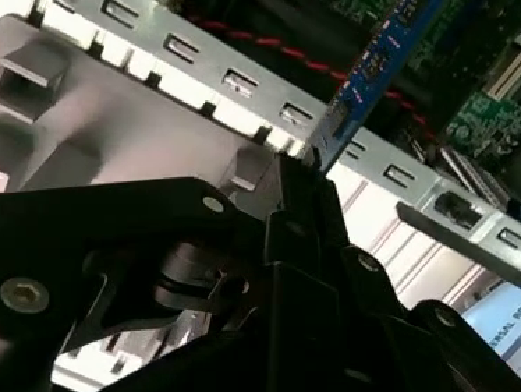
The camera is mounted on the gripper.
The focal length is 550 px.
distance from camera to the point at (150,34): 181 millimetres
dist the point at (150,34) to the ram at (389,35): 77 millimetres
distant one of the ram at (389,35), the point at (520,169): The point at (520,169)
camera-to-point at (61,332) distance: 72 millimetres
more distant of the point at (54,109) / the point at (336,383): The point at (54,109)
